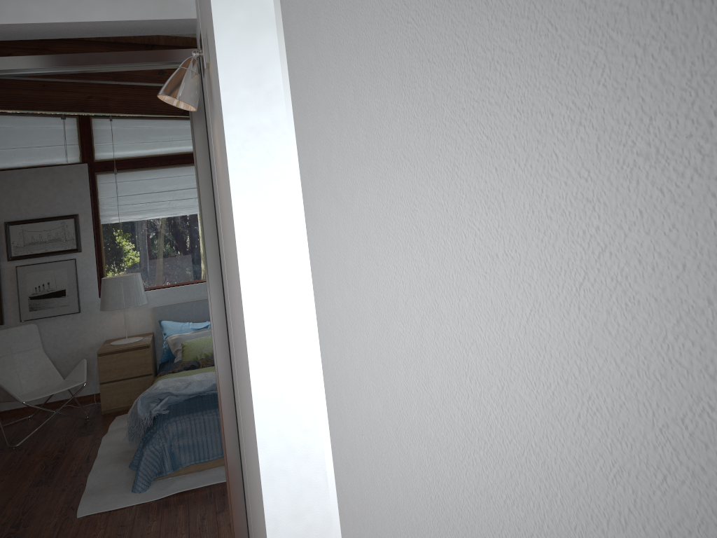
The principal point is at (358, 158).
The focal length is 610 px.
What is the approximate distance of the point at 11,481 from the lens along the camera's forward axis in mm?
3851

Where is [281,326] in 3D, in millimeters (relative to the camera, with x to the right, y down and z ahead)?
(-185, 407, 1476)

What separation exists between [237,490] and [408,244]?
2.16 m

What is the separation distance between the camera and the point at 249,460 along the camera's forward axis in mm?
1743

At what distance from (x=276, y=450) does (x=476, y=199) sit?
4.55 ft

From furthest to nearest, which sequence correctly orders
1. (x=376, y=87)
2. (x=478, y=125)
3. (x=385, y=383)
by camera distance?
(x=385, y=383), (x=376, y=87), (x=478, y=125)

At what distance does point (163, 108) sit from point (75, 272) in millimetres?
1795

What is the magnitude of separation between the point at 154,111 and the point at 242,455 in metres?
4.75

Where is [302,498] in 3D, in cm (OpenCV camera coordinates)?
(-13, 80, 144)

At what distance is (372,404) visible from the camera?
427mm

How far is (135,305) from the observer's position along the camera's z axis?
5.39 meters

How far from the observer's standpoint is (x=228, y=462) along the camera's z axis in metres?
2.13

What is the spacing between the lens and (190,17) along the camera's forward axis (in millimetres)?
2229

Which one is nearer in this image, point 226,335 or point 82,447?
point 226,335

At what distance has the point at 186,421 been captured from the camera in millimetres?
3710

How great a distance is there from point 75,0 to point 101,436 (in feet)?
12.0

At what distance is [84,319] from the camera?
570 centimetres

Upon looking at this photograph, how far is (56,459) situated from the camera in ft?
13.6

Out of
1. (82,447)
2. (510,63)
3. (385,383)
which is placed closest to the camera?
(510,63)

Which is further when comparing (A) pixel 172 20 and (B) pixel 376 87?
(A) pixel 172 20

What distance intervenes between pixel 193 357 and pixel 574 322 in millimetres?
5361

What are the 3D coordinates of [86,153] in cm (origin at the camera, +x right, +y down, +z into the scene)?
(-267, -4, 599)

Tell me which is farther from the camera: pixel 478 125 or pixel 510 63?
pixel 478 125
